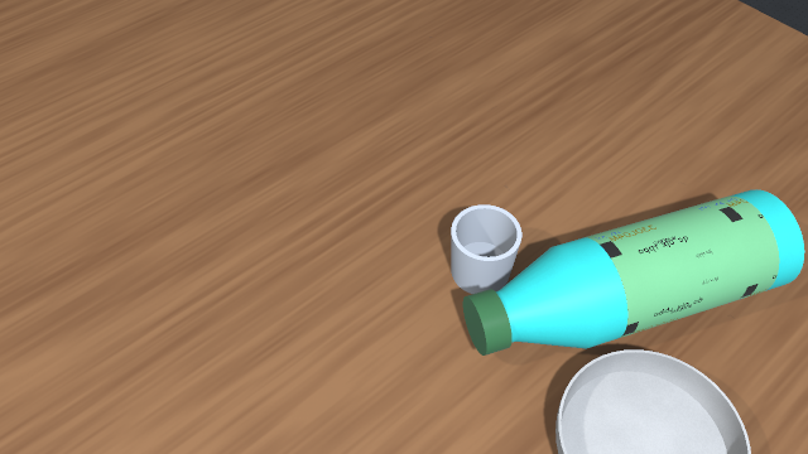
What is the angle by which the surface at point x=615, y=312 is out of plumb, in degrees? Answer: 34 deg
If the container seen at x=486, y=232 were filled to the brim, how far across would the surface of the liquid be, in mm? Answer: 32 mm
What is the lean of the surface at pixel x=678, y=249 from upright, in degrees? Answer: 78 deg
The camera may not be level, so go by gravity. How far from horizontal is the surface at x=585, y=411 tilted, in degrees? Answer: 0 deg
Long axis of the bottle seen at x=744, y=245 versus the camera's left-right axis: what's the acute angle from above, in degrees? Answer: 19 deg
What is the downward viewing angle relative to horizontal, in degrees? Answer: 53 deg
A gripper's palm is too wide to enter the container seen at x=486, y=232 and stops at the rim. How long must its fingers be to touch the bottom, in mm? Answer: 28 mm
